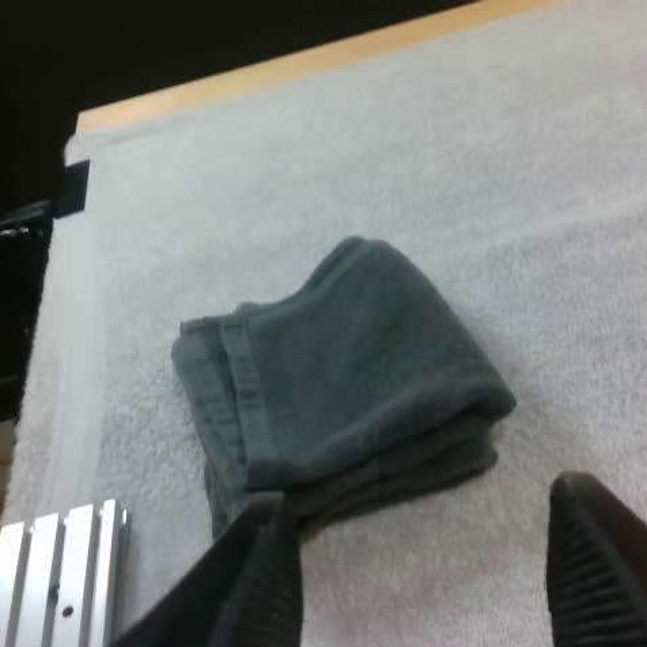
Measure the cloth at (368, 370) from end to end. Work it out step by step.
Physical span ≈ 14.6 cm
Edges: (195, 425), (471, 338)
Span in the image = sqrt((471 - 195)^2 + (425 - 338)^2) = 289 px
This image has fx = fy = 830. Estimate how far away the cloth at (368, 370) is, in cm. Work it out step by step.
Distance = focal length * physical span / span in the image = 830 * 14.6 / 289 = 41.9 cm
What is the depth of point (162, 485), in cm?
45.2
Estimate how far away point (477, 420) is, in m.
0.399
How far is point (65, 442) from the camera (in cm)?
48.8
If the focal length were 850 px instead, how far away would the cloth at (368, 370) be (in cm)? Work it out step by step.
Distance = focal length * physical span / span in the image = 850 * 14.6 / 289 = 42.9 cm
